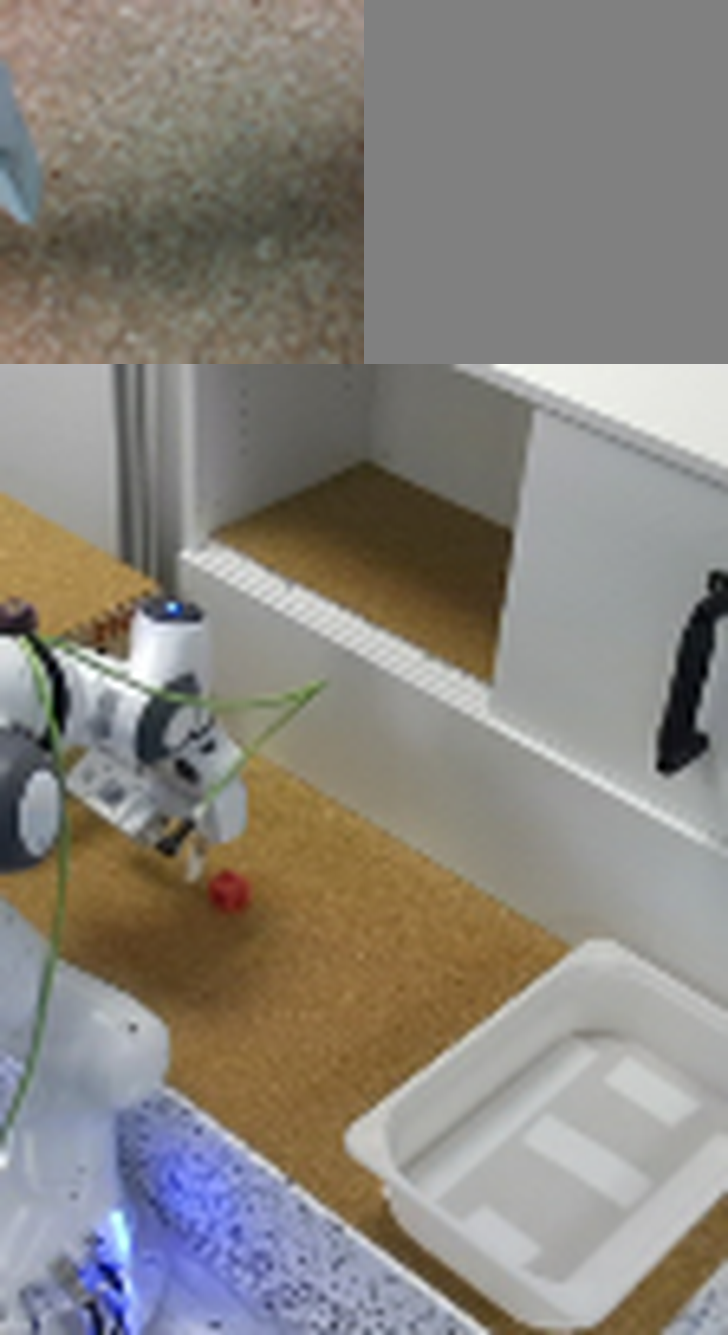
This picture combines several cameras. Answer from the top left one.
Quick one: point (48, 315) or point (226, 70), which is farther out from the camera? Tell me briefly.
Looks like point (226, 70).

From this vantage point, how far off is point (197, 181)? Tell me briefly.
Depth: 0.221 meters.

Is the distance from the camera to point (338, 197) smaller than the distance from the camera to point (63, 63)? Answer yes or no.
Yes

Find the distance between point (92, 18) and point (226, 70). Tell me briefly.
Just about 0.049 meters.

Please report the distance between the lens and point (92, 18). Tell me briefly.
Somewhere near 0.258 meters.

